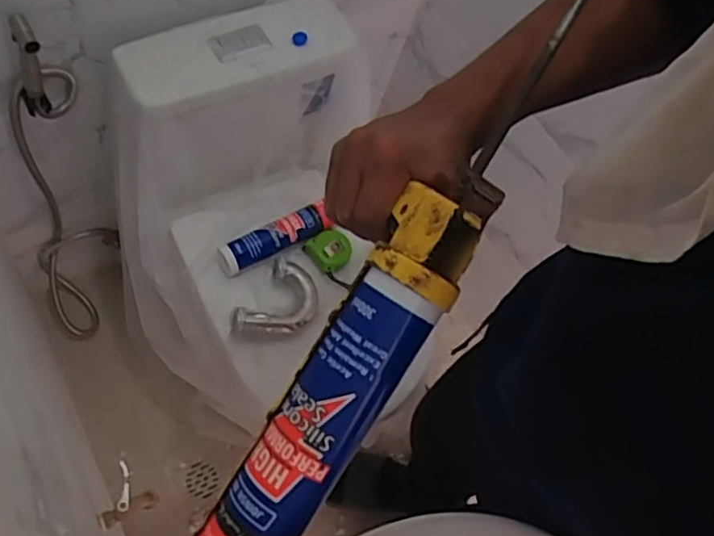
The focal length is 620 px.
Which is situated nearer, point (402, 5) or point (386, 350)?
point (386, 350)

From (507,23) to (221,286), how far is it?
607 millimetres

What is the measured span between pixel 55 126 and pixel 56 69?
0.120 m

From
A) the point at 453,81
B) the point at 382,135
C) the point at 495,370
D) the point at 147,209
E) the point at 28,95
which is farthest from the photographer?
the point at 147,209

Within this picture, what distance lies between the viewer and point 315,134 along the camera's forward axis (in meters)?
1.034

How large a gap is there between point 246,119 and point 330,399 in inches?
25.47

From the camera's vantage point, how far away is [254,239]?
92.5cm

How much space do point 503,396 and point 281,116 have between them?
59.1 centimetres

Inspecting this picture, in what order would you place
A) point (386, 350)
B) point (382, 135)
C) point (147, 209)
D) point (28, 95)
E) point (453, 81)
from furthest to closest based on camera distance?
point (147, 209), point (28, 95), point (453, 81), point (382, 135), point (386, 350)

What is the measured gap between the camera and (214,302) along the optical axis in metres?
0.895

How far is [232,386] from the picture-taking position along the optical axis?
905mm

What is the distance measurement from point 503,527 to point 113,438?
0.897 metres

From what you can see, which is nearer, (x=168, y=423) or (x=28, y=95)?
(x=28, y=95)

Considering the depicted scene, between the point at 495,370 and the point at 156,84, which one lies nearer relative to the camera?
the point at 495,370

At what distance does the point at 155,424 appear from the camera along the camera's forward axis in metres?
1.186

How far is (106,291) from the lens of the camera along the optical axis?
1324 millimetres

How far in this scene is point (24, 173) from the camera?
94.3 cm

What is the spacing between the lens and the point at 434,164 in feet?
1.279

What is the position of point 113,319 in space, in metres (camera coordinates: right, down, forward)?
(-0.538, 0.113, 1.330)

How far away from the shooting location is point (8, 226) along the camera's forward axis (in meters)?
1.014

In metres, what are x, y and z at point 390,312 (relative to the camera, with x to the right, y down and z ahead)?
(0.017, 0.023, 0.330)

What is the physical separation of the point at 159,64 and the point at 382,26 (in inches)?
19.55

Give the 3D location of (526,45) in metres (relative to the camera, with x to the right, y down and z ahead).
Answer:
(0.116, -0.153, 0.432)
